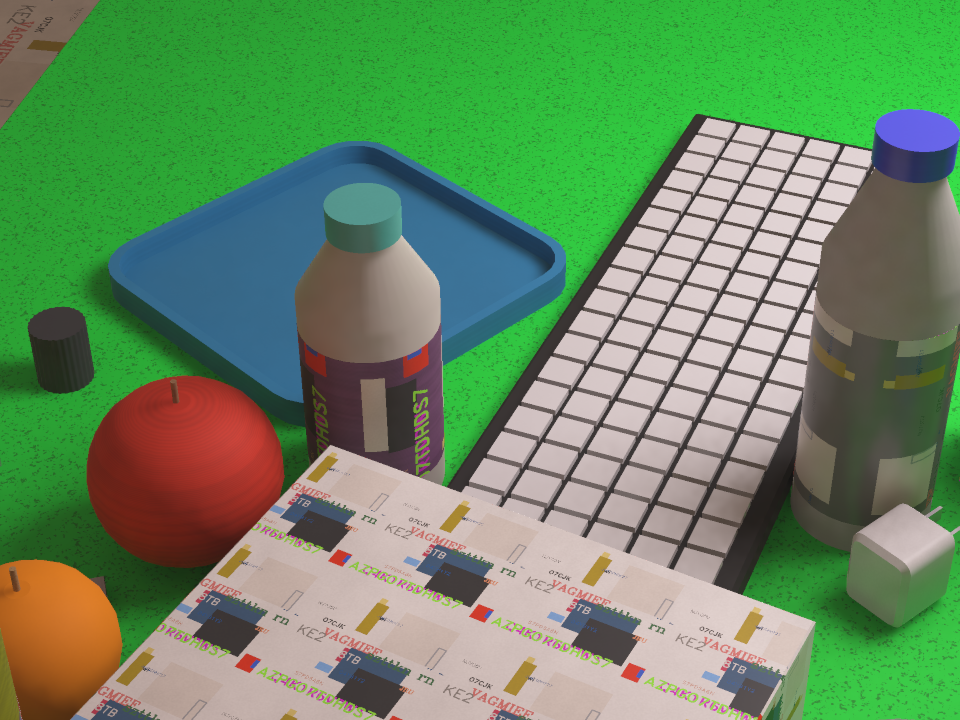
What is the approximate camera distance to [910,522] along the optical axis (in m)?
0.725

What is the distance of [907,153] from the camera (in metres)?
0.662

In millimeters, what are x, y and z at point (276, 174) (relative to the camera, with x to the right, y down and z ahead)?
(-106, -96, 969)

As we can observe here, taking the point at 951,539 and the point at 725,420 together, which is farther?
the point at 725,420

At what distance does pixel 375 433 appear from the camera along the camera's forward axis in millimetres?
753

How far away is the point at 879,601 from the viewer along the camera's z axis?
725 millimetres

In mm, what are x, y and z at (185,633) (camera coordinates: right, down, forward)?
(-103, 96, 651)

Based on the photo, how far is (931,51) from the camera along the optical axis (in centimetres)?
109.6

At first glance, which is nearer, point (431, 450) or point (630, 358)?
point (431, 450)

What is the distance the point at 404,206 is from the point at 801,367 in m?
0.240

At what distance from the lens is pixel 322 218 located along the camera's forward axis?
3.135ft

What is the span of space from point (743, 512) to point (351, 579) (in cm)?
17.6

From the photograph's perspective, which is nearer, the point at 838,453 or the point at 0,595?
the point at 0,595

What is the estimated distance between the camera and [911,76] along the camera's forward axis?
1.072 meters

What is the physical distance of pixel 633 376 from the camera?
2.725ft

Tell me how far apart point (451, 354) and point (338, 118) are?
9.12 inches

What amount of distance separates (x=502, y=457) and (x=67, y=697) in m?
0.215
